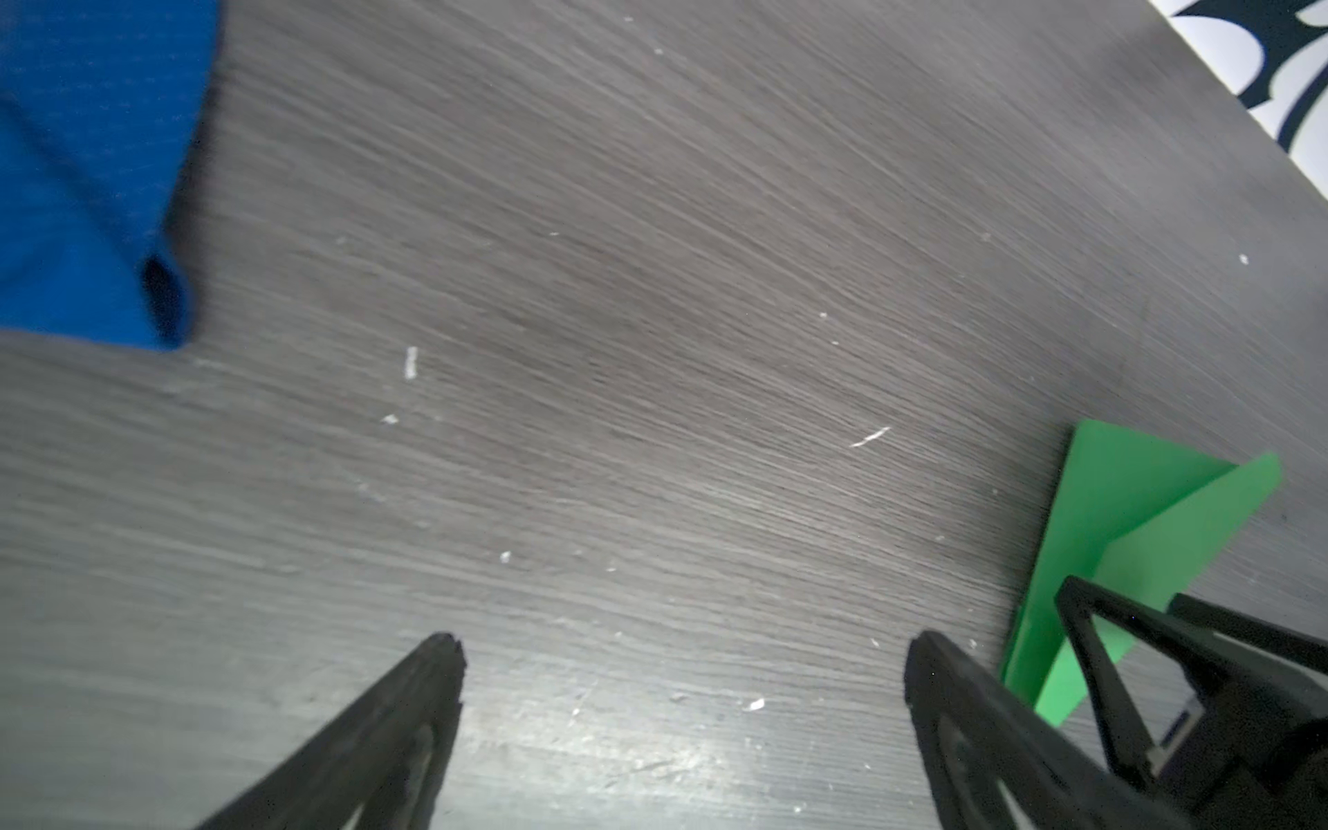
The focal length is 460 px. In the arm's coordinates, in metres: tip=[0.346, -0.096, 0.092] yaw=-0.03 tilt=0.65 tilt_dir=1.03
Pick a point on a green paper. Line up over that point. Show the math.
Green paper: pixel (1150, 505)
Spot straight below the gripper: (598, 567)
Error right in the picture ≈ 0.259 m
Error up in the picture ≈ 0.013 m
Picture right, in the arm's axes = (cos(yaw), sin(yaw)) = (cos(-0.03), sin(-0.03)) = (1.000, -0.030)
Picture up, in the arm's axes = (-sin(yaw), cos(yaw)) = (0.030, 1.000)
Move = error right · picture right + error up · picture up = 0.259 · (1.000, -0.030) + 0.013 · (0.030, 1.000) = (0.259, 0.005) m
Goal = tip + move = (0.346, -0.096) + (0.259, 0.005) = (0.605, -0.091) m
Length of the move = √(0.259² + 0.005²) = 0.259 m
Lined up already (within 0.02 m)? 0.259 ≥ 0.02, so no
